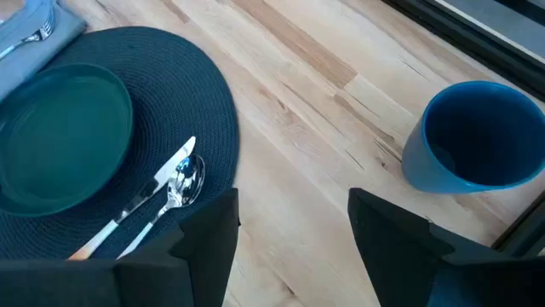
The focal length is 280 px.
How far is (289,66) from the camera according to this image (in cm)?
35.3

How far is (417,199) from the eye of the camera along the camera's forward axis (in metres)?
0.284

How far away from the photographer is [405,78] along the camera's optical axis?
1.059ft

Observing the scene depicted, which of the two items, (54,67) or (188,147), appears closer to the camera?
(188,147)

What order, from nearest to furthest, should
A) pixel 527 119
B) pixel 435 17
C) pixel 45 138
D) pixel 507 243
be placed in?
pixel 527 119 → pixel 507 243 → pixel 435 17 → pixel 45 138

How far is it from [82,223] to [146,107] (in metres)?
0.161

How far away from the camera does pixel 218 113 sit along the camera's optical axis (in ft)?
1.135

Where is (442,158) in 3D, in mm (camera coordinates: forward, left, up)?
(289, -180, -4)

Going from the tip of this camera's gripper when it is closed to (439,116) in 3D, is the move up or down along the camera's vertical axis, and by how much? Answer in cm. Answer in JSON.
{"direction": "up", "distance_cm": 5.2}

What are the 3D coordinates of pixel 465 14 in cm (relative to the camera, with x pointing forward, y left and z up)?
(31.8, -22.6, 16.3)

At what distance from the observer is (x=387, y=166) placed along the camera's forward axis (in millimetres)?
298

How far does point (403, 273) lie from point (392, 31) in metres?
0.348

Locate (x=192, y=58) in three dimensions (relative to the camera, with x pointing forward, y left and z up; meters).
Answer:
(0.376, 0.106, 0.130)

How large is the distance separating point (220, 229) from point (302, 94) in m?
0.283

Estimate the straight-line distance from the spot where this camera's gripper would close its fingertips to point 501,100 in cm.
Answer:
19.7

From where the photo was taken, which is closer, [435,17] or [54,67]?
[435,17]

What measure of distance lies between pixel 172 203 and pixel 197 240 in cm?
26.7

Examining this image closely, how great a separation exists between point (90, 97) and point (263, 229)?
0.304m

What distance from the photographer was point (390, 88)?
32.3 cm

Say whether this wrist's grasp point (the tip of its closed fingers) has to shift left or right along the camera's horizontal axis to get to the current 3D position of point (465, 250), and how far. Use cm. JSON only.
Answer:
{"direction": "right", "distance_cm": 3.3}

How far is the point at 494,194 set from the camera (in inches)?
10.75

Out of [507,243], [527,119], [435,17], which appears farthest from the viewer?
[435,17]

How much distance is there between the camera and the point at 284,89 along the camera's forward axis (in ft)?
1.130

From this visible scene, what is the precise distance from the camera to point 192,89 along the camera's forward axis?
362mm

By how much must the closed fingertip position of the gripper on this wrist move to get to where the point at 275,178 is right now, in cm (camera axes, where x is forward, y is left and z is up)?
(20.5, 0.5, -0.9)

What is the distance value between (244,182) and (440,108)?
0.205 meters

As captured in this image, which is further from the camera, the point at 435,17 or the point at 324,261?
the point at 435,17
